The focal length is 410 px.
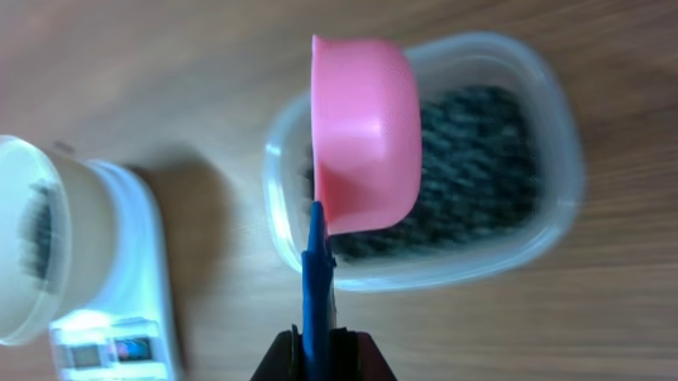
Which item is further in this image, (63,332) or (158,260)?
(63,332)

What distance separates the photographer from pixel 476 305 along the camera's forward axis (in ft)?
0.858

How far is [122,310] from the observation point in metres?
0.373

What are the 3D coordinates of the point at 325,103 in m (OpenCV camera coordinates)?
(-0.004, -0.027, 0.129)

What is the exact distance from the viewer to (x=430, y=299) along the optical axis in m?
0.274

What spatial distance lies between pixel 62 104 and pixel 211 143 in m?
0.249

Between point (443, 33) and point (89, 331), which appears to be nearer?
point (443, 33)

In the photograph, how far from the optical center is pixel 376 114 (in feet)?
0.420

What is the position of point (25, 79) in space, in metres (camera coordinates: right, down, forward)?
(-0.409, -0.146, 0.523)

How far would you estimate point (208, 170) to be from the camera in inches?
14.57

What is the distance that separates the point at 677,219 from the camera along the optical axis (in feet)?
0.726

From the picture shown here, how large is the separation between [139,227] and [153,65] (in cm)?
16.8

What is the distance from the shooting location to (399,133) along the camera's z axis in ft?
0.424

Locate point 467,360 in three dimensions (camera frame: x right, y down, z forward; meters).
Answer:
(0.082, 0.109, 0.261)

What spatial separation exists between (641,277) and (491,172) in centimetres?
9.9

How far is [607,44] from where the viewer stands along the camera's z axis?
0.242 m

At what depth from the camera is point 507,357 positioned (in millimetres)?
251

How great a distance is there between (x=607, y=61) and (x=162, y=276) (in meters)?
0.373

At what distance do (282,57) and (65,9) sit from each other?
0.343 m

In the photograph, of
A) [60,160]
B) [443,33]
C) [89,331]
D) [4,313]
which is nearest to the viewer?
[443,33]

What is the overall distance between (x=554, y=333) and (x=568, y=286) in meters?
0.029

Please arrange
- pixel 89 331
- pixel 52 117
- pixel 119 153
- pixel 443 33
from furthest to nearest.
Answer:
pixel 52 117 > pixel 119 153 > pixel 89 331 > pixel 443 33
